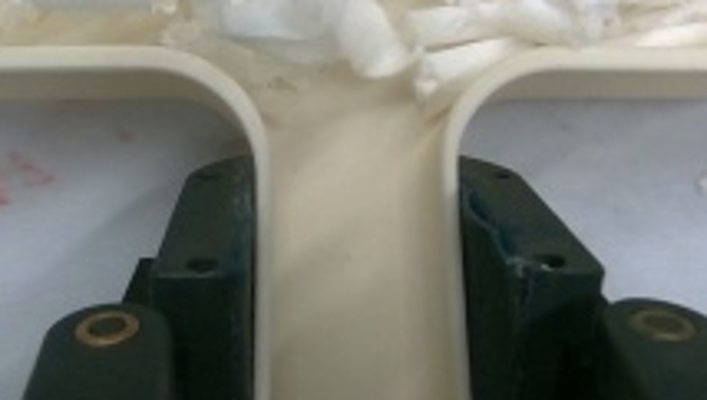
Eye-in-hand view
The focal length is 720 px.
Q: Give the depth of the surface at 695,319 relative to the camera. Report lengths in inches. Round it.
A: Roughly 3 inches.
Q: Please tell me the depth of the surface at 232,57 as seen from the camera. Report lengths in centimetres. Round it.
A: Roughly 10 centimetres.
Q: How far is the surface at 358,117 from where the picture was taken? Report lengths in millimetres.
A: Roughly 100 millimetres.
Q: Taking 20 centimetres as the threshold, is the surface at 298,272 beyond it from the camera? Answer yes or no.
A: No.
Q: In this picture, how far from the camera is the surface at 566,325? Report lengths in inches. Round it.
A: Roughly 3 inches.
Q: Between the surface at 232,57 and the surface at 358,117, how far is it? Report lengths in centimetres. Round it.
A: Roughly 2 centimetres.
